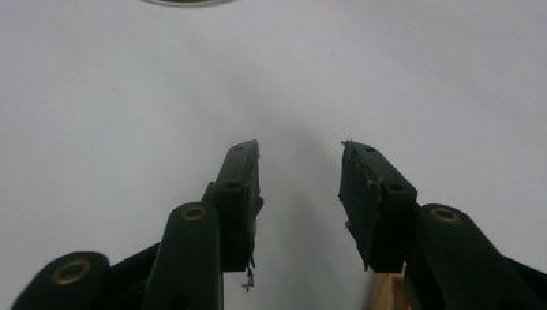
[request] Please report the distance between the lens and the mat @ (299, 153). Report lengths in cm. Leave out the unit.
[reply] 16.9
[request] From this vantage point, how far off is point (318, 124), in cm? Leave out the unit.
[reply] 17.7
[request] Point (285, 275) is how far from the camera, in cm? Leave out the unit.
[reply] 14.6
[request] distance from camera to point (236, 29), in cm? Leave out the unit.
[reply] 19.2
